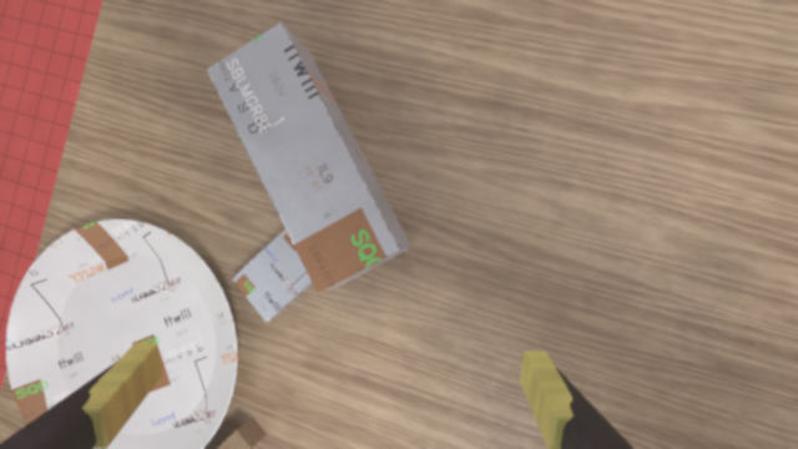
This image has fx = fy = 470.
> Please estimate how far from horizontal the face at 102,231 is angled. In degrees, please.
37 degrees
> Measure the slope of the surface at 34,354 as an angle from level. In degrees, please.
33 degrees
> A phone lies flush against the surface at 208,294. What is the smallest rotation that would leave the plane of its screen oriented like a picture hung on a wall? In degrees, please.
58 degrees
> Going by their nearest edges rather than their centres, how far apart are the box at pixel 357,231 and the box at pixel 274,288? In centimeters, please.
0.5 centimeters
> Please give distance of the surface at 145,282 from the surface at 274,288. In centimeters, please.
12.8 centimeters
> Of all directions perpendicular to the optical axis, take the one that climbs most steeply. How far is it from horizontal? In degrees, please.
10 degrees
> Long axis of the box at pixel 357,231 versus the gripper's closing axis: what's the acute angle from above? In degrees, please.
60 degrees
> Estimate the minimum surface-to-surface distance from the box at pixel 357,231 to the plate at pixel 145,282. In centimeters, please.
8.3 centimeters
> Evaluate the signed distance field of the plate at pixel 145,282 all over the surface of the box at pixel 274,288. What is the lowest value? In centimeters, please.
1.2 centimeters
